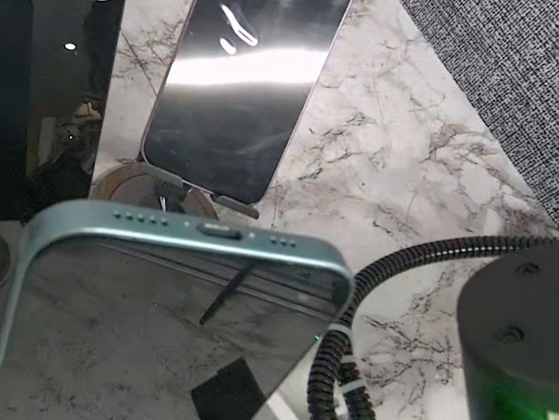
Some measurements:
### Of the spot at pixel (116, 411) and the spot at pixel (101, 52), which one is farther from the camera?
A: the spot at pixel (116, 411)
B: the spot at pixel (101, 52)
B

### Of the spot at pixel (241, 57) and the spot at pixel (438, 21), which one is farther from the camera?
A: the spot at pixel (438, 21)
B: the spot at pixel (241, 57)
A

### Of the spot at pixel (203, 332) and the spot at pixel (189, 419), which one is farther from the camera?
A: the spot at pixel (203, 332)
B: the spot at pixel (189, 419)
B

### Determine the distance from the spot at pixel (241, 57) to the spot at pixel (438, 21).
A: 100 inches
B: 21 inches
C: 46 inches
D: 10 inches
B

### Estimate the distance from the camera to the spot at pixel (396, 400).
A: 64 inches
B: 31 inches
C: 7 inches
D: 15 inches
D

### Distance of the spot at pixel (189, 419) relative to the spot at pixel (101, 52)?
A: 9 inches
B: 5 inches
B

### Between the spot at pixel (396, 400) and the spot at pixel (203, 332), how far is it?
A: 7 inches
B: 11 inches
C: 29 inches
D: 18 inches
B

